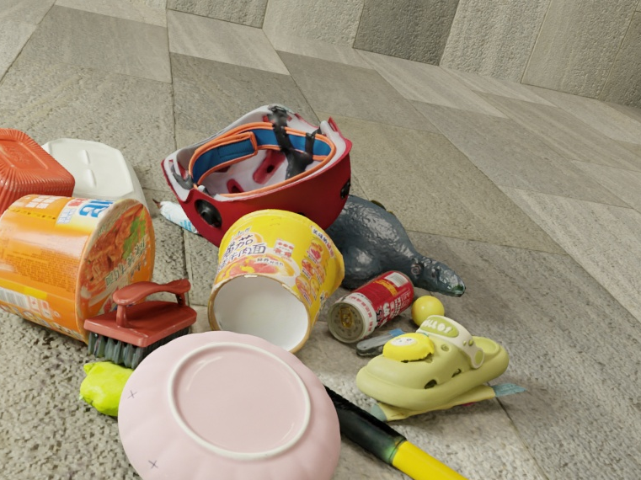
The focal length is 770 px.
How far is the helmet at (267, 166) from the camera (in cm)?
93.8
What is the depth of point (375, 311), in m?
0.890
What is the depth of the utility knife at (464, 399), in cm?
79.2
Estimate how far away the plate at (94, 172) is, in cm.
110.1
